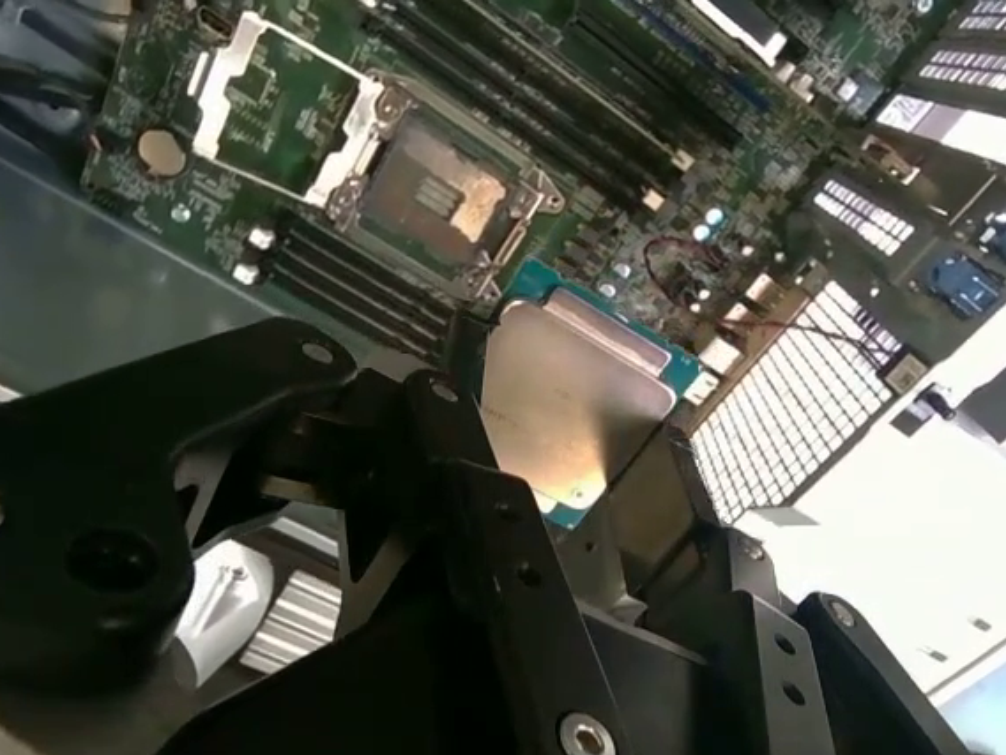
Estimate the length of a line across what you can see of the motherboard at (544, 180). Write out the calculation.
Physical size: about 34.1 cm
Opposite edges: (82, 180), (810, 180)
Size in the image = 810 - 82 = 728 px
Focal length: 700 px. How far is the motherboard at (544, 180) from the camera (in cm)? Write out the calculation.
Distance = focal length * physical size / size in the image = 700 * 34.1 / 728 = 32.8 cm
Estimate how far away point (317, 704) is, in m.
0.06
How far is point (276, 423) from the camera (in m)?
0.10
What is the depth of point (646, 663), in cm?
8.4
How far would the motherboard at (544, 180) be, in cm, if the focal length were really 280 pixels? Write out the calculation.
Distance = focal length * physical size / size in the image = 280 * 34.1 / 728 = 13.1 cm
